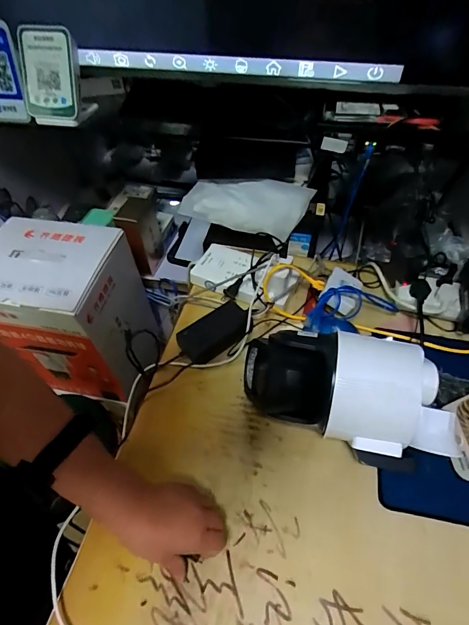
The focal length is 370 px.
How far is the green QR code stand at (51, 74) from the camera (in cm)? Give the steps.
Edge pixels: (44, 25), (57, 124)
True size ≈ 18.4 cm
Apparent size = √((57 − 44)² + (124 − 25)²) = 100 px
Depth = focal length × true size ÷ apparent size = 370 × 18.4 ÷ 100 = 68.1 cm
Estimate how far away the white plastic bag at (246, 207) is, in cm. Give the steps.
Edge pixels: (190, 190), (303, 216)
True size ≈ 22.9 cm
Apparent size = √((303 − 190)² + (216 − 190)²) = 116 px
Depth = focal length × true size ÷ apparent size = 370 × 22.9 ÷ 116 = 73.0 cm
